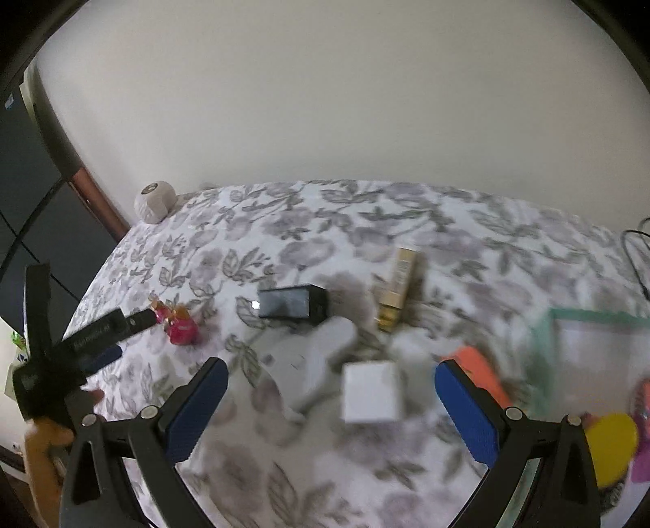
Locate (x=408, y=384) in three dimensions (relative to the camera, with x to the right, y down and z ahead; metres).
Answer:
(0.060, 0.074, 0.172)

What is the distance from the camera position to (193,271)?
326 millimetres

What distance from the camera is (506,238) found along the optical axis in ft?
0.720

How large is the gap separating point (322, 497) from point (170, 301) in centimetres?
30.8

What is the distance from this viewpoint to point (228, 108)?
34.9 cm

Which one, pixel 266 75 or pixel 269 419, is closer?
pixel 269 419

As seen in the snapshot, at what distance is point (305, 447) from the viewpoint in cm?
16.2

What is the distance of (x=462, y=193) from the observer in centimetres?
27.6

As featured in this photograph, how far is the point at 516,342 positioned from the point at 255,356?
0.758 feet

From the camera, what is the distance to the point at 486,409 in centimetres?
6.5

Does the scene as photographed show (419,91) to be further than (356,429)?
Yes

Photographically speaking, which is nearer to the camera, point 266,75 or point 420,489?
point 420,489

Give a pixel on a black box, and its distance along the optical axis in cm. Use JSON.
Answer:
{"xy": [293, 303], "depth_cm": 19.6}

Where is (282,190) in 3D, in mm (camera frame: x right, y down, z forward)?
(-76, -156, 384)

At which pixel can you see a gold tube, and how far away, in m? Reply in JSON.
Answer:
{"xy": [400, 288], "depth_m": 0.202}

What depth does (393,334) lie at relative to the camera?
199 millimetres

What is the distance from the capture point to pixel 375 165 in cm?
35.2

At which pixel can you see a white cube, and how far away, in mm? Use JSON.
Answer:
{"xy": [372, 392], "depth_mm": 154}

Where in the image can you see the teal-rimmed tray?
(544, 349)

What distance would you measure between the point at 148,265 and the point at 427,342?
1.578ft

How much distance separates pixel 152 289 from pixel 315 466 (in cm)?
35.9
